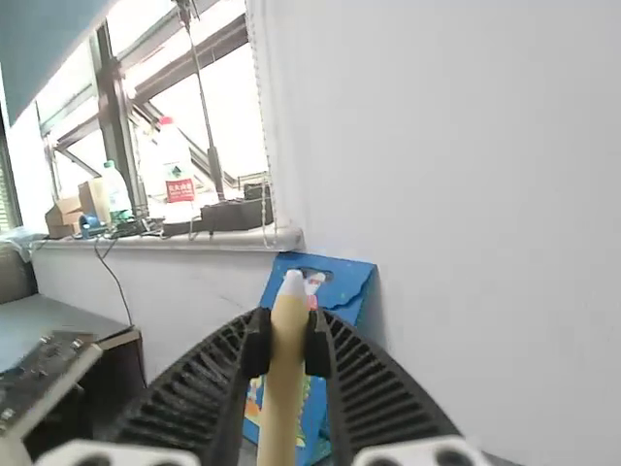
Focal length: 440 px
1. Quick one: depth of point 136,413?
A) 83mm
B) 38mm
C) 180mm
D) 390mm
A
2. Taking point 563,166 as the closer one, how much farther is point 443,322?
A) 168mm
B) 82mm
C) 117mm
C
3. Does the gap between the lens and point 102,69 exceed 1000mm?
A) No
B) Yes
B
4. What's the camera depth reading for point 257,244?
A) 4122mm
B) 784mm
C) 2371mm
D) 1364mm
B
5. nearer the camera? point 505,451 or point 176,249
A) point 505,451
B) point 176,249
A
